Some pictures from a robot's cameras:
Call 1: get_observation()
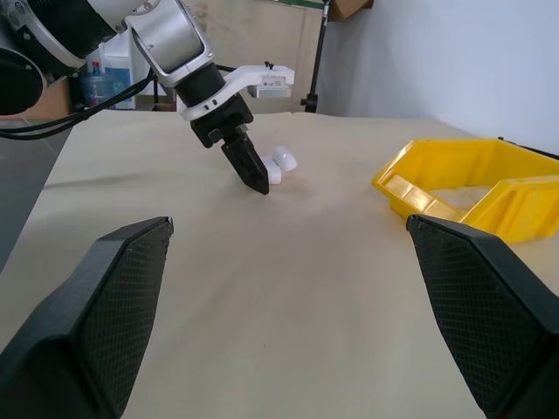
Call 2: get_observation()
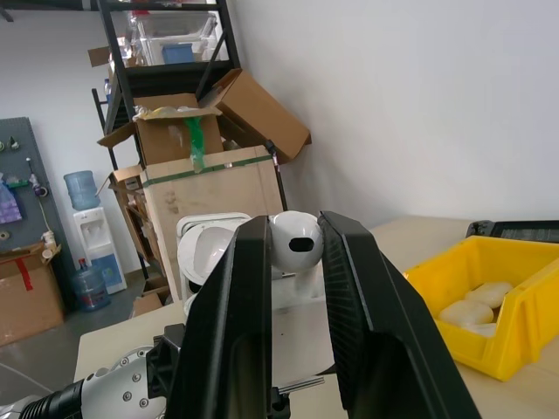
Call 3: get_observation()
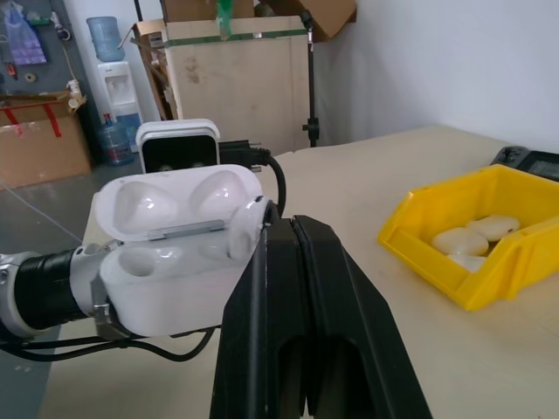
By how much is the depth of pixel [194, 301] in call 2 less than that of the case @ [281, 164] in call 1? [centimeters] 36.6cm
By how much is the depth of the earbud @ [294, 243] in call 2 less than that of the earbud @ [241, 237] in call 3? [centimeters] 2.2cm
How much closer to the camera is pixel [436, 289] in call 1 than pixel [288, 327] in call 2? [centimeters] 2.2cm
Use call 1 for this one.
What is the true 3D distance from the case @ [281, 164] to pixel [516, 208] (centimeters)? 25.0cm
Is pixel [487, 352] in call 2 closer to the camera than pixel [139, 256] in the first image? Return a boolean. False
